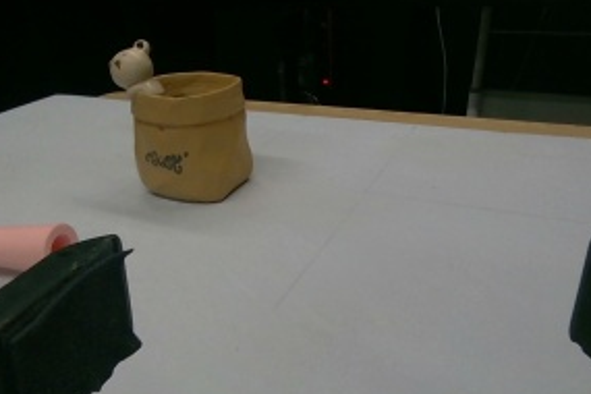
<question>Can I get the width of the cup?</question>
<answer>Roughly 7.6cm.</answer>
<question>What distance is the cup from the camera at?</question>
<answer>Roughly 29.4cm.</answer>
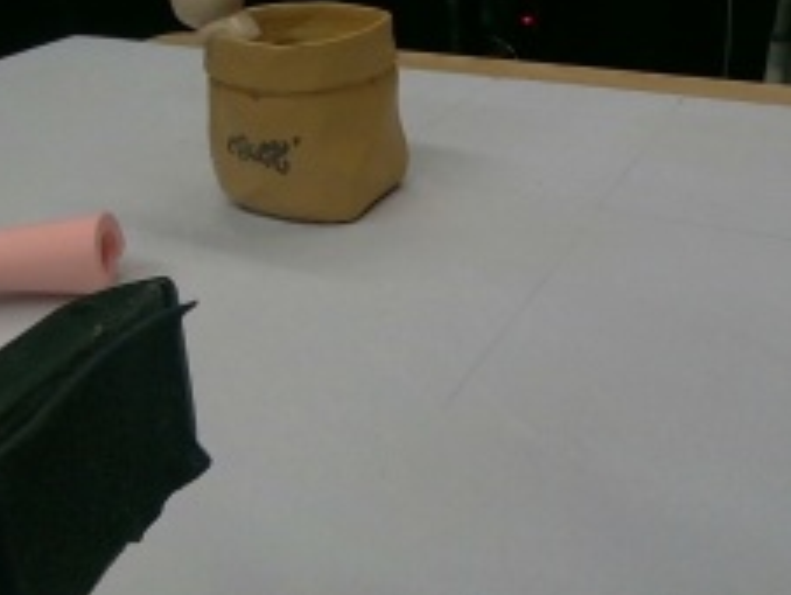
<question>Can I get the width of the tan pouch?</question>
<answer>Roughly 7.6cm.</answer>
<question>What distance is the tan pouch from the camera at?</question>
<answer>Roughly 29.4cm.</answer>
